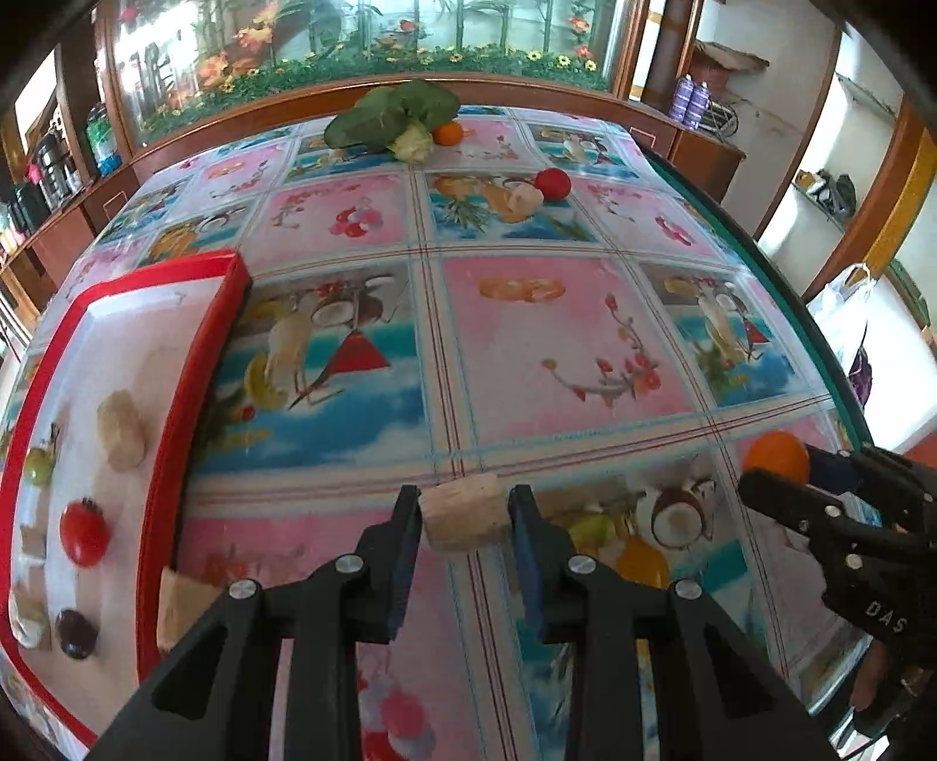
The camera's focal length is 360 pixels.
(1) Given that the pale tan cut block at (187,598) won't move, must the red fruit at (554,183) go left or right to reach it?
(A) right (B) left
Solution: (B) left
(2) The wooden block at (463,511) stays put; if you carried the pale tan cut block at (187,598) there, would you move it right or left across the image?
(A) left (B) right
Solution: (B) right
(3) In this wrist-camera image, is the red fruit at (554,183) farther from the camera than the wooden block at (463,511) or closer to it?
(A) closer (B) farther
Solution: (B) farther
(4) Toward the pale tan cut block at (187,598) in the image: is the red fruit at (554,183) moved up or down?
(A) down (B) up
Solution: (A) down
(5) Relative to the pale tan cut block at (187,598), is the red fruit at (554,183) farther from or closer to the camera?
(A) farther (B) closer
Solution: (A) farther
(6) which way does the wooden block at (463,511) move in the image to get to the red fruit at (554,183), up or down?
(A) down (B) up
Solution: (B) up
(7) Can you tell me if the wooden block at (463,511) is narrow enough for a gripper that opens to 10 mm?
(A) No (B) Yes
Solution: (A) No
